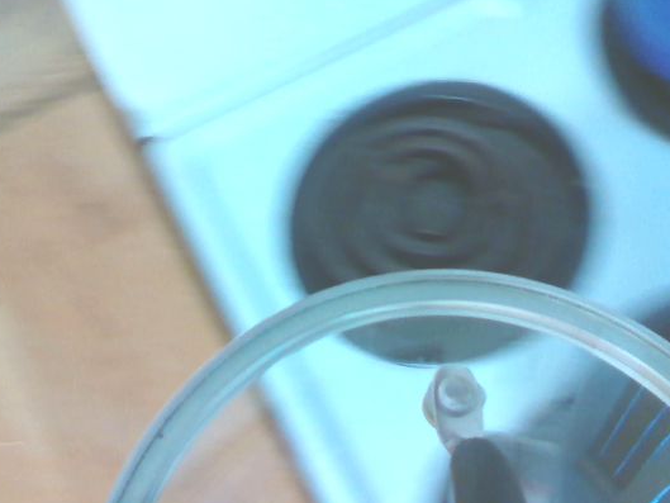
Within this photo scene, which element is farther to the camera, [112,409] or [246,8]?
[246,8]

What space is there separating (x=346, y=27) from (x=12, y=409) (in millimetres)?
302

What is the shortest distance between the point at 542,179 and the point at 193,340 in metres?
0.217

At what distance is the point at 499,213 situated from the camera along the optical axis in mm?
433

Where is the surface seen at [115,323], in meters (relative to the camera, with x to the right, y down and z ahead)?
(-0.120, 0.040, 0.421)

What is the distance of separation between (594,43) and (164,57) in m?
0.270

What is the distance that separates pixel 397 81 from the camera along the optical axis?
0.480 m

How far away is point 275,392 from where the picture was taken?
0.407 meters

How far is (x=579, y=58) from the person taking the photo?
0.480 m

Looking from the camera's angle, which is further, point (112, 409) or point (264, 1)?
point (264, 1)

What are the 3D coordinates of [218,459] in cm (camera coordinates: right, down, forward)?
(-6.0, 10.6, 39.4)

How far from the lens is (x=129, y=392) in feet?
1.333

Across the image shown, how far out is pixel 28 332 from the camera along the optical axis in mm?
420

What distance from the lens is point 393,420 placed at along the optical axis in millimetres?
400

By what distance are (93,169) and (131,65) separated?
7.5cm

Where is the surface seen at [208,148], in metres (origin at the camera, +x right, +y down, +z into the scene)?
(-0.077, -0.062, 0.466)

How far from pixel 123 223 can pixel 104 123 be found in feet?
0.232

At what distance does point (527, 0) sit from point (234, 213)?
9.22 inches

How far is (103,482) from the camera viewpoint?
0.389m

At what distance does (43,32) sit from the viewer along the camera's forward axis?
497 millimetres
